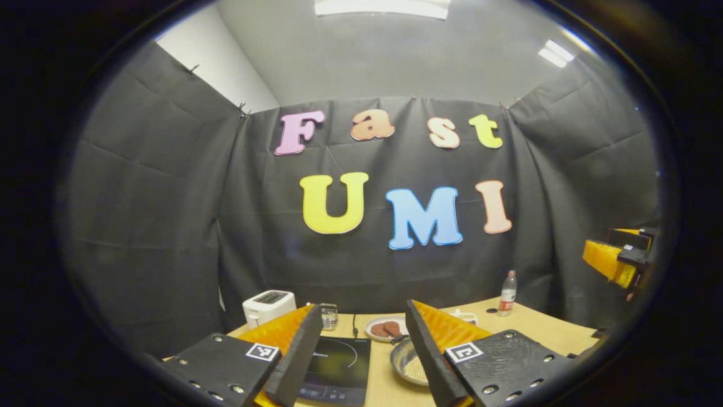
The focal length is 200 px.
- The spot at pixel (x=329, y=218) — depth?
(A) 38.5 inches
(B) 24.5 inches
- A
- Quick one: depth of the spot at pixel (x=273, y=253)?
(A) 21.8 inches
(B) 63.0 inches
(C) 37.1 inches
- C
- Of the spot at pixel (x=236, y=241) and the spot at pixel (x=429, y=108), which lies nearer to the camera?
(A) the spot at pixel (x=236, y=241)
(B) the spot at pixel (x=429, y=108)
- A
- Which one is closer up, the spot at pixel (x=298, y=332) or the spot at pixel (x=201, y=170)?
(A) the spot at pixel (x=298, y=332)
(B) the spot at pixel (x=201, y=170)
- A
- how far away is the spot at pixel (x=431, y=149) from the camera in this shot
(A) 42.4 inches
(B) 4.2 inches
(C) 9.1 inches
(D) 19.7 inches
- A
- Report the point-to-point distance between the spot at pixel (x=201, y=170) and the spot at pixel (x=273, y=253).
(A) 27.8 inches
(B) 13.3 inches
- A
